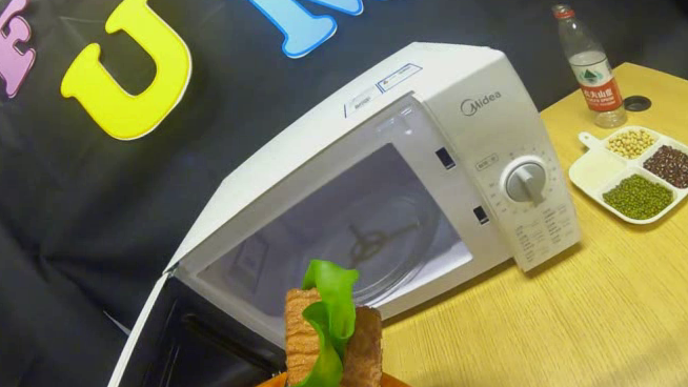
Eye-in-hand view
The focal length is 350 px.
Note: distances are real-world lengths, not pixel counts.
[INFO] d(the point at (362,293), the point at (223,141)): 419 millimetres
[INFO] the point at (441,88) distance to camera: 226 millimetres
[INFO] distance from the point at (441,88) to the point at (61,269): 1052 millimetres
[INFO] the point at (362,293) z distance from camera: 392 millimetres
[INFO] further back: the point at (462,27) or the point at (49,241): the point at (49,241)
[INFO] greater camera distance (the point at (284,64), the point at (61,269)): the point at (61,269)
